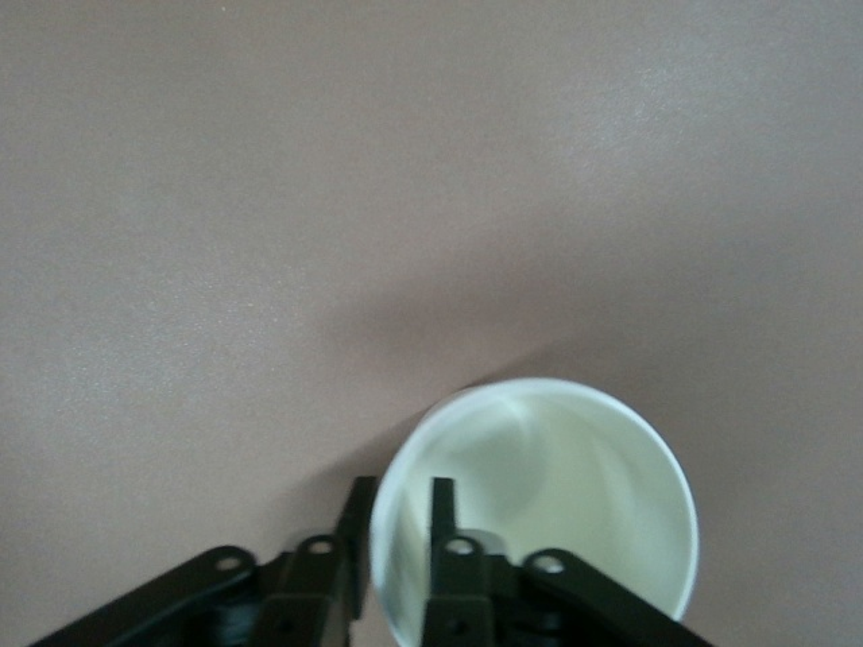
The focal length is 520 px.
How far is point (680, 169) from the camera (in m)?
0.21
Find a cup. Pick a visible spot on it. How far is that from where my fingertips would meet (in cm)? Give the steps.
Where the fingertips would meet: pixel (402, 526), depth ≈ 16.4 cm
Cup: pixel (556, 465), depth ≈ 18.7 cm
Ahead = object depth − fingertip depth = 18.7 − 16.4 = 2.3 cm
Right of the fingertips ≈ 5.3 cm
Down from the fingertips ≈ -1.3 cm
Distance = √(ahead² + right² + down²) = √(2.3² + 5.3² + (-1.3)²) = 5.9 cm
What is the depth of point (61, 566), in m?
0.19
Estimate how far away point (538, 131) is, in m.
0.20
